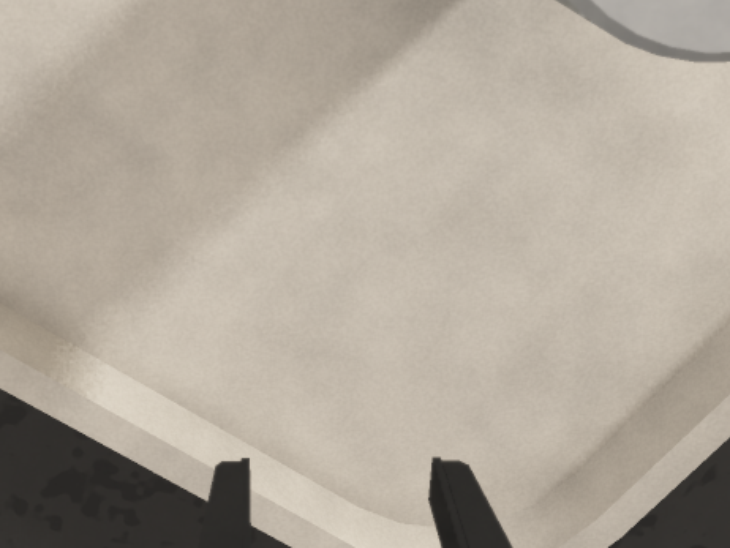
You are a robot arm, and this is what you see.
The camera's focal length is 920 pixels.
Q: From the wrist camera, does the spot at pixel <165, 35> show up left or right of the gripper?
A: Left
Q: What is the forward (approach-axis) distance from the jaw tips to the spot at pixel <577, 354> (mm)? Roughly is fine.
A: 87 millimetres
Q: If the hand keeps moving straight where it points, how far until the fingertips are level with the spot at pixel <165, 35> (mm)? Roughly is fine.
A: 86 millimetres
Q: How far to the side of the end effector does the spot at pixel <577, 354> lie (mm)? Roughly is fine.
A: Right: 59 millimetres
